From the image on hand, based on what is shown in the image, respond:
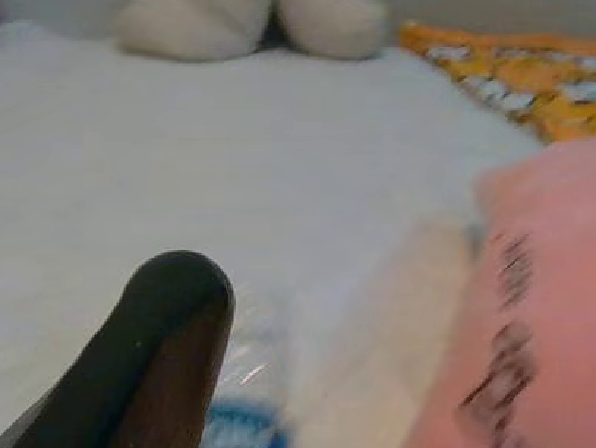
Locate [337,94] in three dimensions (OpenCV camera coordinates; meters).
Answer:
(0.062, -0.195, 0.918)

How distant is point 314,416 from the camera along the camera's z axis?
0.346 meters

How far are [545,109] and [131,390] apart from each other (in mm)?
935

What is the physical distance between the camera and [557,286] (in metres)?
0.252

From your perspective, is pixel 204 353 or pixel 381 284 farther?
pixel 381 284

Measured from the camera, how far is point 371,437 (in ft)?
1.093

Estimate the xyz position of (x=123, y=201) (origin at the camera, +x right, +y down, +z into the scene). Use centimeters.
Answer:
(-16.3, -2.0, 59.3)

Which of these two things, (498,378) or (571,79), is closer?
(498,378)

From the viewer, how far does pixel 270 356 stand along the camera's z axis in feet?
1.289

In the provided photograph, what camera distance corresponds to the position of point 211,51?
3.464 feet

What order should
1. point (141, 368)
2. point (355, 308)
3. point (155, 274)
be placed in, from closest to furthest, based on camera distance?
point (141, 368) < point (155, 274) < point (355, 308)

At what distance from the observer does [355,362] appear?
0.391 metres

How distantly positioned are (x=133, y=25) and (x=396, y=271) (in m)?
0.758

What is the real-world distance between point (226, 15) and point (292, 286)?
28.55 inches

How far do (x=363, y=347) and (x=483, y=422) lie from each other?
18.8 cm

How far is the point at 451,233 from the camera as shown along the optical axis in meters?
0.557

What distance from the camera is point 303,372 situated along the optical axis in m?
0.381

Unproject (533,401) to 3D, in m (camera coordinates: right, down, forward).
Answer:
(0.089, 0.067, 0.214)

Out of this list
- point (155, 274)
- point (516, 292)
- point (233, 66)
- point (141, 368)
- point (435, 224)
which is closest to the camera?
point (141, 368)

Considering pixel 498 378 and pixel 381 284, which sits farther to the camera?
pixel 381 284

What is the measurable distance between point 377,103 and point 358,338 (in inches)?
21.79

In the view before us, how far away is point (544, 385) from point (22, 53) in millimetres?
1025

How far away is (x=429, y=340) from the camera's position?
1.354ft
